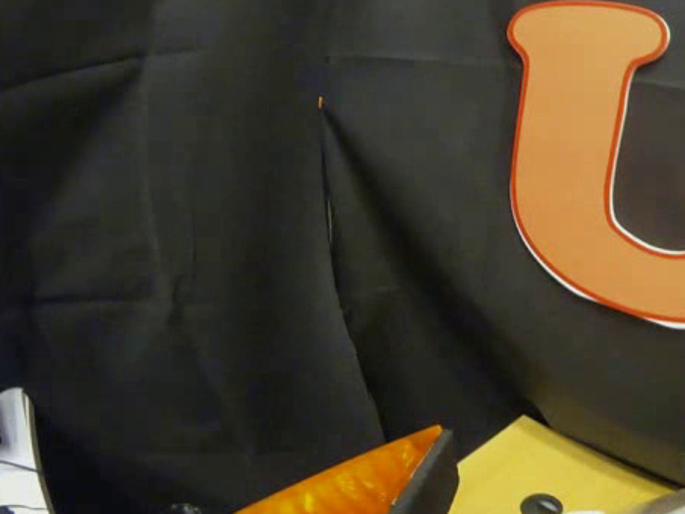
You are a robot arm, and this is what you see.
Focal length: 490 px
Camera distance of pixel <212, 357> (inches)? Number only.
28.5
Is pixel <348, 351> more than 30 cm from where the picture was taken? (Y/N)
Y.
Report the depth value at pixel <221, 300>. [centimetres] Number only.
68.5
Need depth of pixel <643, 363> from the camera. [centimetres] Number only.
34.7
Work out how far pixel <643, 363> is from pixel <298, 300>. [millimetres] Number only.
469
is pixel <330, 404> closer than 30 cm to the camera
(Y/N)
N.
